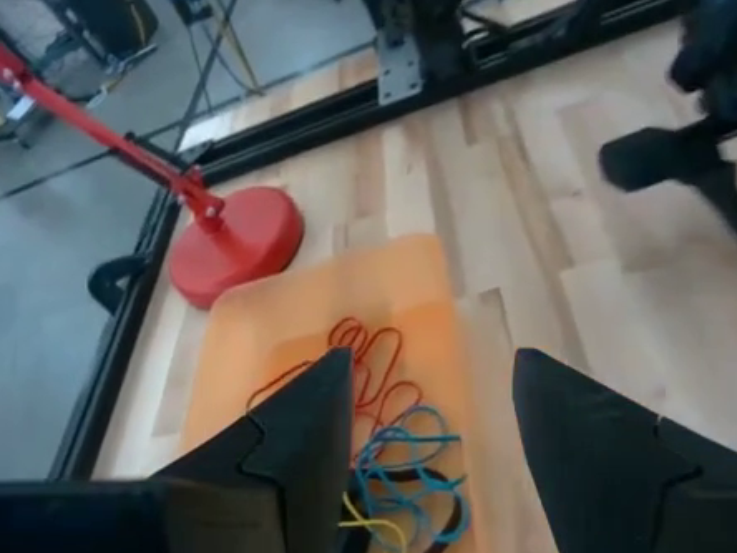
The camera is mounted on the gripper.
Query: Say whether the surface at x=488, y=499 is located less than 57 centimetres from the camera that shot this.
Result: yes
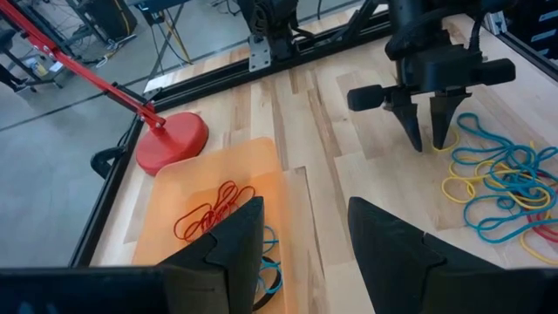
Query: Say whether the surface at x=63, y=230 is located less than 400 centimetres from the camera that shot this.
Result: yes
